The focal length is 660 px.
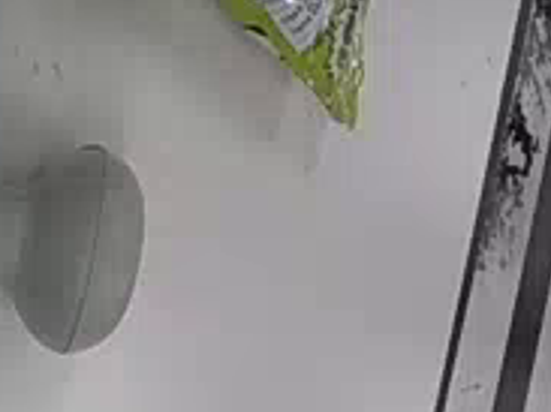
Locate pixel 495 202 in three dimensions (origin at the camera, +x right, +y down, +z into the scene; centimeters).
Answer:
(75.2, -1.0, 238.5)

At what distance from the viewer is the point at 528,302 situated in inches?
107.25

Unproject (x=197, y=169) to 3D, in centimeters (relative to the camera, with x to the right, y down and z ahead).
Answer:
(-3.8, -1.7, 30.8)

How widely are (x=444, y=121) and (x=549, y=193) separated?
8.129ft

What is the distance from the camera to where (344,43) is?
315 mm

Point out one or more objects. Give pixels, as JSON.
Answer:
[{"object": "scanner", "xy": [85, 251]}]

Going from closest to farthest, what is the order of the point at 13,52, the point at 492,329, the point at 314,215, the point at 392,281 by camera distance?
the point at 13,52, the point at 314,215, the point at 392,281, the point at 492,329

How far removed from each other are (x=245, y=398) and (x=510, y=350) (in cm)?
250.2

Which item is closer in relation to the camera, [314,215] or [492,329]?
[314,215]

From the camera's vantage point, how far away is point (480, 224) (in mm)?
2320

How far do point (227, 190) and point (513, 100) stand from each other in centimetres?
227.7

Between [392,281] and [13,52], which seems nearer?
[13,52]

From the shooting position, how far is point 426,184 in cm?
47.1

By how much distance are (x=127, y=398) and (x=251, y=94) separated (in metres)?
0.159

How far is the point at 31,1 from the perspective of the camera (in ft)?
0.773

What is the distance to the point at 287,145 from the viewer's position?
35.6 cm

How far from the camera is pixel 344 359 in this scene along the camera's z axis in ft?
1.374

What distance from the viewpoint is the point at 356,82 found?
1.121 feet
